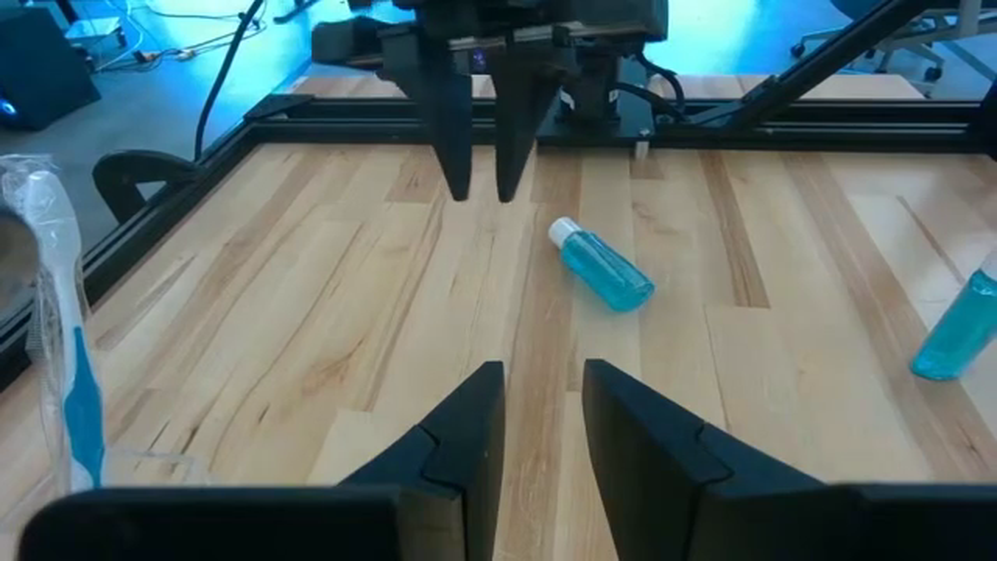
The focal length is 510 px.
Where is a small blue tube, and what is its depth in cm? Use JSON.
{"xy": [611, 275], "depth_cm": 33.9}
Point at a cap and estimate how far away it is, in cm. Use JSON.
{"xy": [563, 228], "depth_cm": 37.8}
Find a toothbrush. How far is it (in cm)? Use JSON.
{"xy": [50, 215], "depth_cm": 15.7}
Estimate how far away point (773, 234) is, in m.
0.389
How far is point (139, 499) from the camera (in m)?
0.034
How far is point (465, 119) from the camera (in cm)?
28.0
